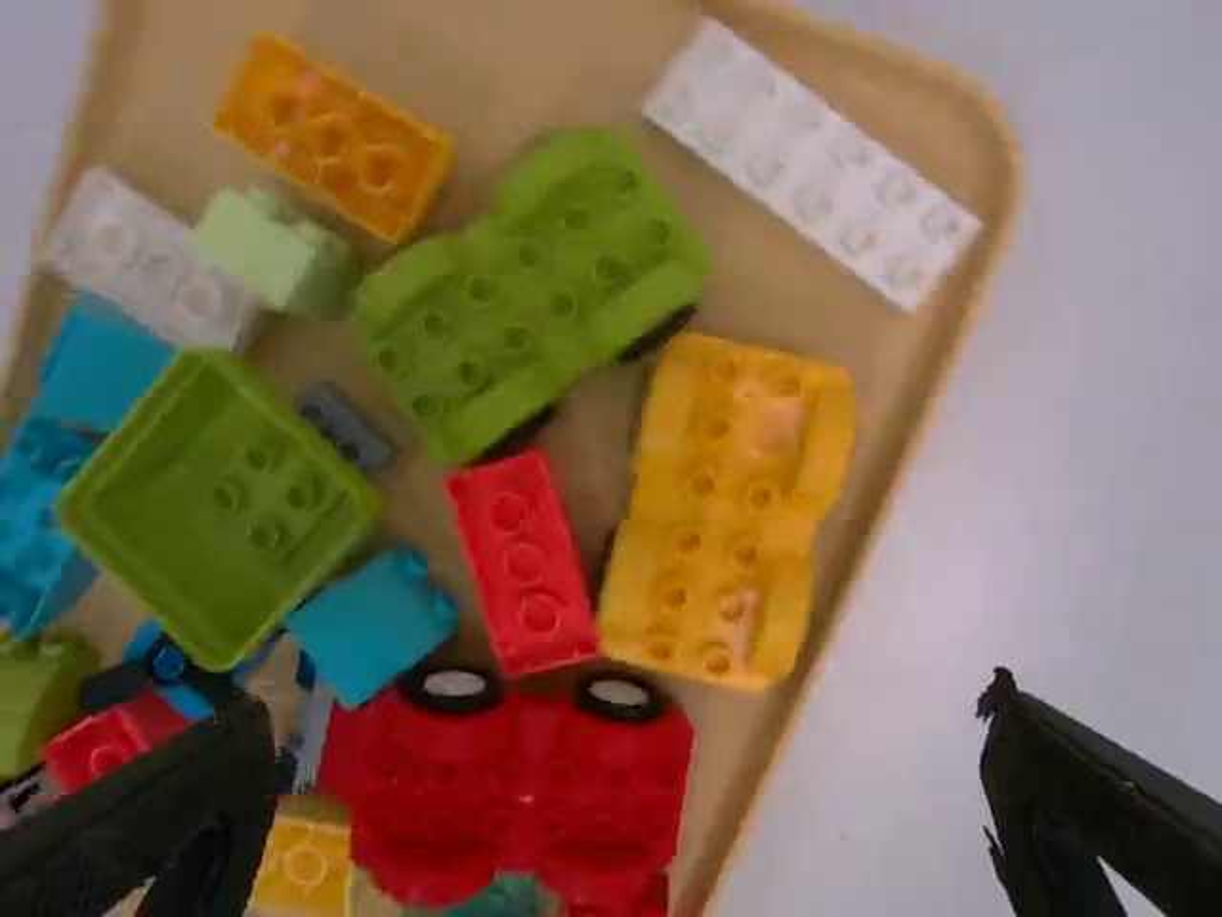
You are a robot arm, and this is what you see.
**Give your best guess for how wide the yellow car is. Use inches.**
Around 2.1 inches across.

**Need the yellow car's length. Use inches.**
I'd say 3.8 inches.

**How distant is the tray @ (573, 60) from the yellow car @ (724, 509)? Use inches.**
It's about 5.5 inches.

